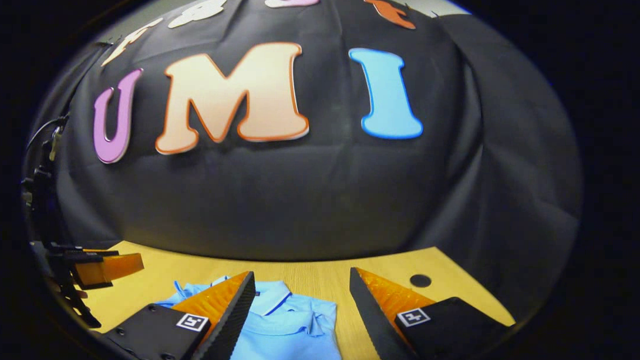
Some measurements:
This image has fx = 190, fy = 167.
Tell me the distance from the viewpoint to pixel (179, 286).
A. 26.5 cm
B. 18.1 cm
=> A.
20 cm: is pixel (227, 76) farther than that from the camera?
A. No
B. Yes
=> B.
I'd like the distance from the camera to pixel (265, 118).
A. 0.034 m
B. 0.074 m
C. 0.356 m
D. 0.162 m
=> C.
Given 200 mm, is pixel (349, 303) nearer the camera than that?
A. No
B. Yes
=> A.
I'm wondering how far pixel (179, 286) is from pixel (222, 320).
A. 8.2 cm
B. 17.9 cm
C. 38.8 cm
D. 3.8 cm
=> C.
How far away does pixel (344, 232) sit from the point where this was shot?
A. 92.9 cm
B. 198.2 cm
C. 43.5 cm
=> C.
